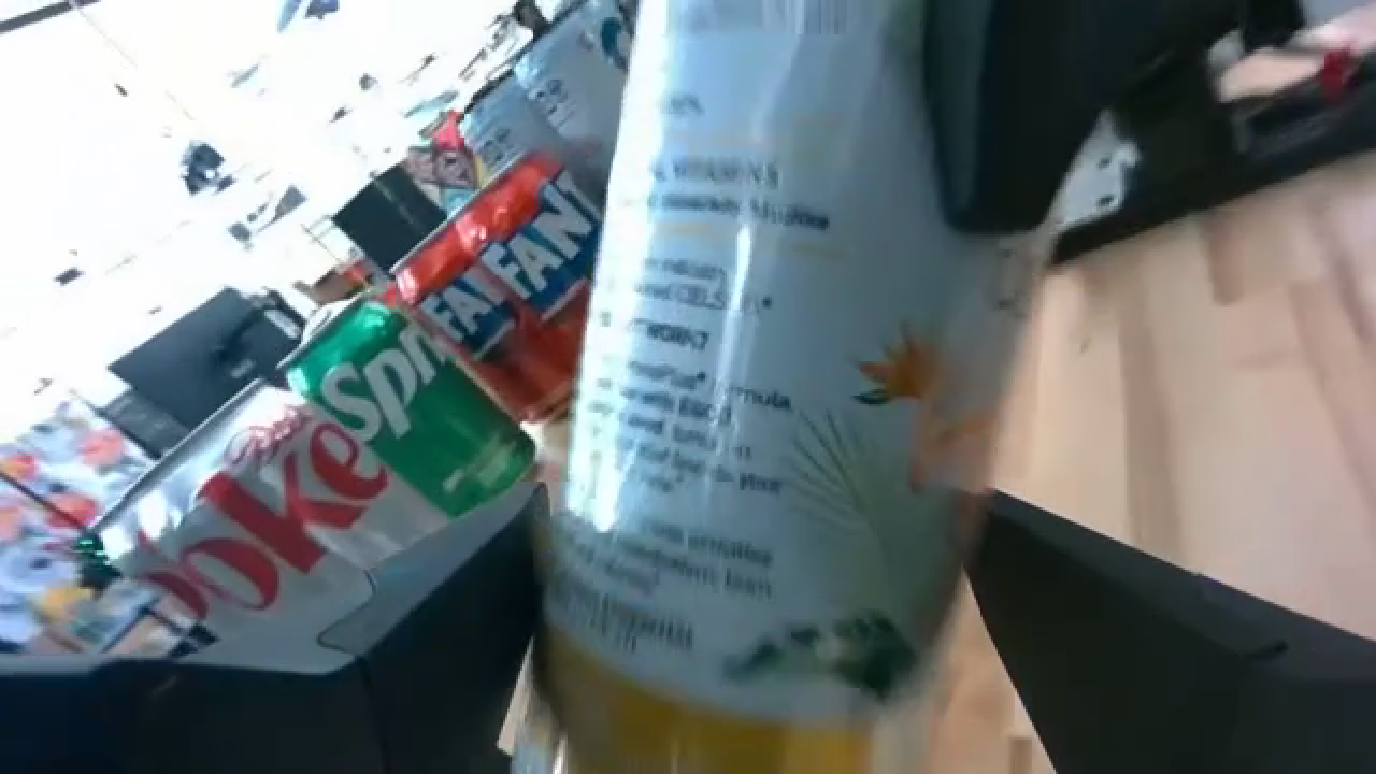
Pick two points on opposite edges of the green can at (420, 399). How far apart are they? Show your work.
Real size ≈ 5.4 cm
Endpoints: (377, 452), (451, 362)
Size in pixels = √((451 - 377)² + (452 - 362)²) = 117 px
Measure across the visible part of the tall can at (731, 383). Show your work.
Real size ≈ 4.6 cm
Endpoints: (584, 358), (995, 429)
Size in pixels = √((995 - 584)² + (429 - 358)²) = 417 px
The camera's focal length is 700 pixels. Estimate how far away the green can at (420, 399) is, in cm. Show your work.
Depth = focal length × real size / size in pixels = 700 × 5.4 / 117 = 32.3 cm
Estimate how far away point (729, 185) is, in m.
0.067
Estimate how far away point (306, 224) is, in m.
4.802
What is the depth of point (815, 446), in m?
0.068
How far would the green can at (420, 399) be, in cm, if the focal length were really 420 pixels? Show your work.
Depth = focal length × real size / size in pixels = 420 × 5.4 / 117 = 19.4 cm
